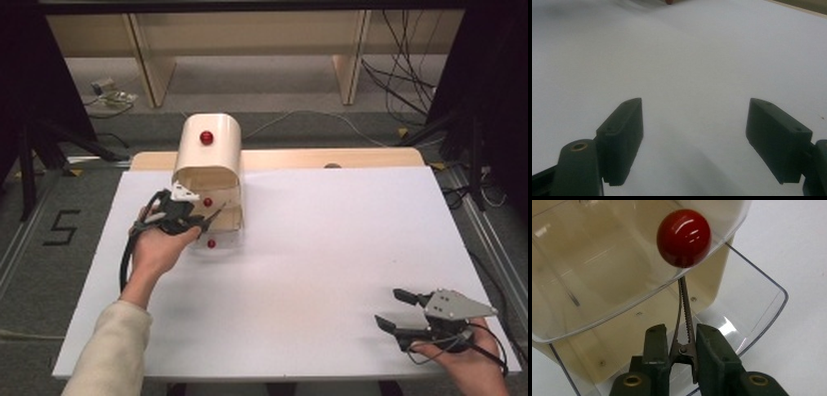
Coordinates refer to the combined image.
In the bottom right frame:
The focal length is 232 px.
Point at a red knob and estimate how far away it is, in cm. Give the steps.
Location: (683, 236)
Opposite edges: (657, 238), (711, 238)
Size in the image = 711 − 657 = 54 px
Real size ≈ 1.7 cm
Depth = focal length × real size / size in the image = 232 × 1.7 / 54 = 7.3 cm
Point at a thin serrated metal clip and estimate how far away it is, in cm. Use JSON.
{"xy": [683, 349], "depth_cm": 10.2}
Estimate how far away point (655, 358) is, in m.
0.080
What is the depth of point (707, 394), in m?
0.086
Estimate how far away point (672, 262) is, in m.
0.077
